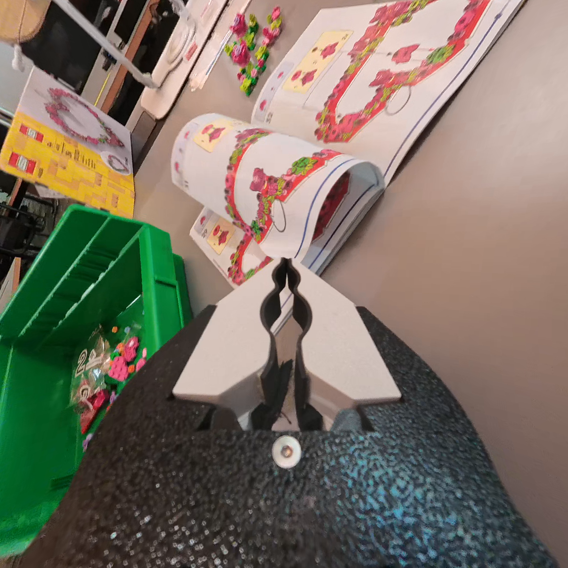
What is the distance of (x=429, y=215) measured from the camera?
13.8cm

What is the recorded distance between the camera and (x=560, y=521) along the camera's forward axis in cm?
8.9

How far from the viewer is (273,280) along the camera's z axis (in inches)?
4.45

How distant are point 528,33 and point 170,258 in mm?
281

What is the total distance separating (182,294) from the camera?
23.4cm

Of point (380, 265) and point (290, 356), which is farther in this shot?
point (290, 356)

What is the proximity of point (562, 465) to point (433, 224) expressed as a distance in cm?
11.4

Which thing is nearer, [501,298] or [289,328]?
[501,298]

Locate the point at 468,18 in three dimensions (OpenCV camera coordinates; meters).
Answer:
(0.111, -0.160, 0.146)

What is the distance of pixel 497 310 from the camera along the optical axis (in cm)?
11.2

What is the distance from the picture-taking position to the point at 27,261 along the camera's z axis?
12.400 ft

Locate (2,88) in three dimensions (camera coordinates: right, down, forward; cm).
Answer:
(-505.9, -351.4, 434.4)

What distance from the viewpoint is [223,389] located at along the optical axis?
0.065 metres

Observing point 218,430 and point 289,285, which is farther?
point 289,285

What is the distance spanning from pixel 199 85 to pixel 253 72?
133mm

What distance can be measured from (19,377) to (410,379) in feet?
1.480

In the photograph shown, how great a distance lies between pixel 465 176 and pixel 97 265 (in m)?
0.318

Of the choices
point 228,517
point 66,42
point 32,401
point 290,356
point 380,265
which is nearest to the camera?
point 228,517

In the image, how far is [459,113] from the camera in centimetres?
14.0

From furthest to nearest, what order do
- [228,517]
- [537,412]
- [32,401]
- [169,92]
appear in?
1. [169,92]
2. [32,401]
3. [537,412]
4. [228,517]

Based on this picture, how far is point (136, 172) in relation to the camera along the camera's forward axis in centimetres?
41.7

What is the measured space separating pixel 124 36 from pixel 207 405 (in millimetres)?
1798

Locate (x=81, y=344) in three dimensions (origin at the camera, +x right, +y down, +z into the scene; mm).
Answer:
(-292, 88, 348)
